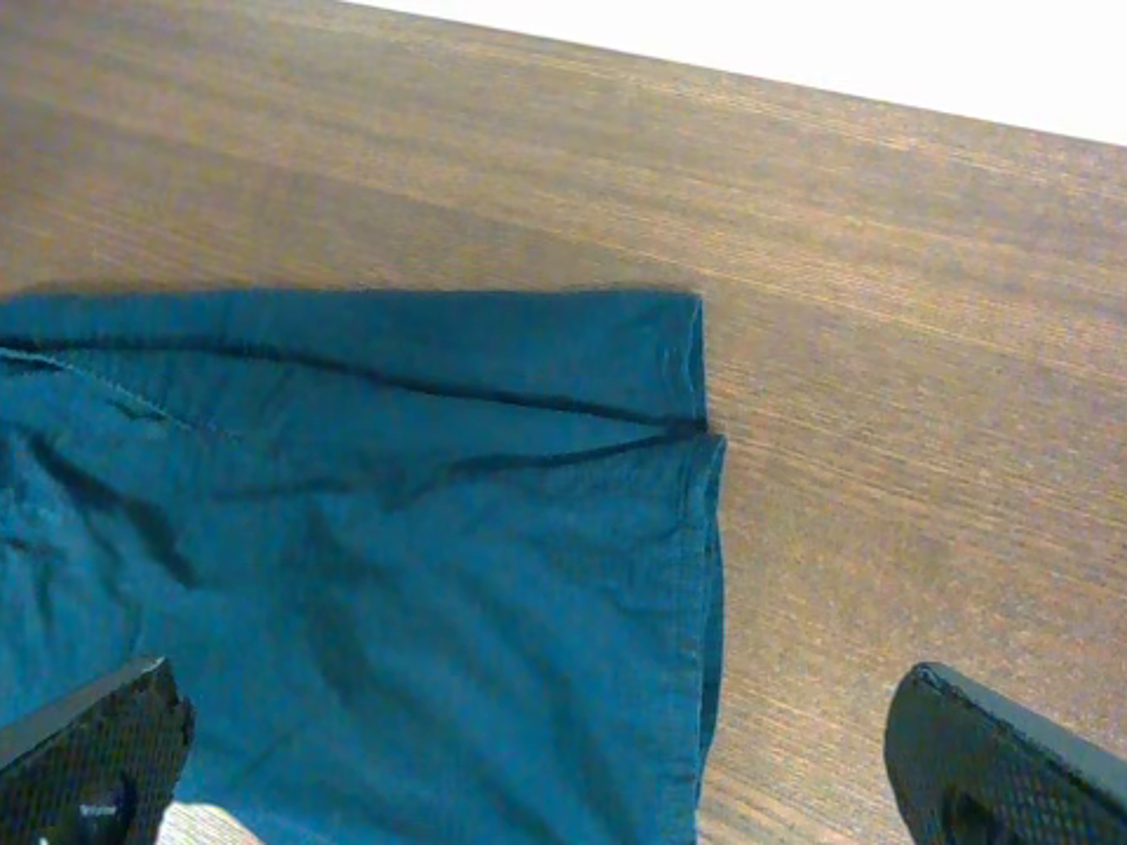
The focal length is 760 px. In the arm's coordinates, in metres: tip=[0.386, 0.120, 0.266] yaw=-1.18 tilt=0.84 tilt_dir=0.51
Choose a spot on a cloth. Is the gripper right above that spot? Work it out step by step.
Cloth: pixel (351, 496)
Where the gripper would land: (616, 734)
Offset right in the picture ≈ -0.124 m
Offset up in the picture ≈ 0.107 m
Picture right, in the arm's axes = (cos(yaw), sin(yaw)) = (cos(-1.18), sin(-1.18)) = (0.381, -0.925)
Picture up, in the arm's axes = (-sin(yaw), cos(yaw)) = (0.925, 0.381)
Move = offset right × picture right + offset up × picture up = -0.124 × (0.381, -0.925) + 0.107 × (0.925, 0.381) = (0.052, 0.155) m
Goal = tip + move = (0.386, 0.120) + (0.052, 0.155) = (0.438, 0.275) m
Length of the move = √(0.052² + 0.155²) = 0.163 m
Lined up (within 0.02 m)? 0.163 ≥ 0.02, so no
